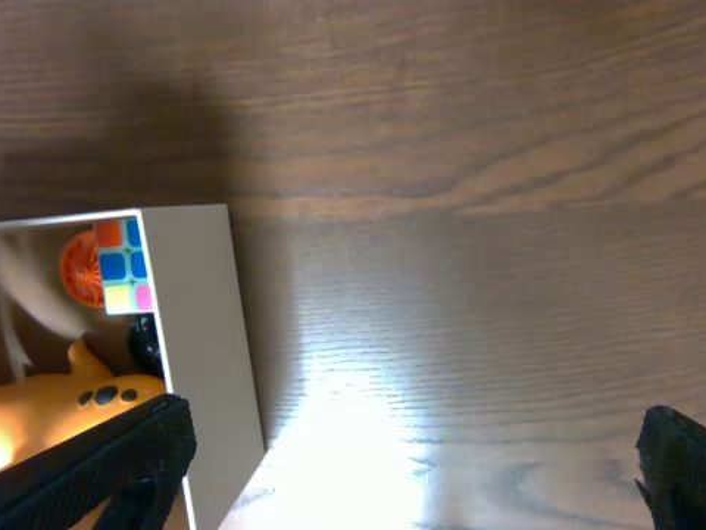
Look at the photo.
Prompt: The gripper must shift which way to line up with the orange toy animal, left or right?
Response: left

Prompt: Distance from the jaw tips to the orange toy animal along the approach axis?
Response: approximately 15.0 cm

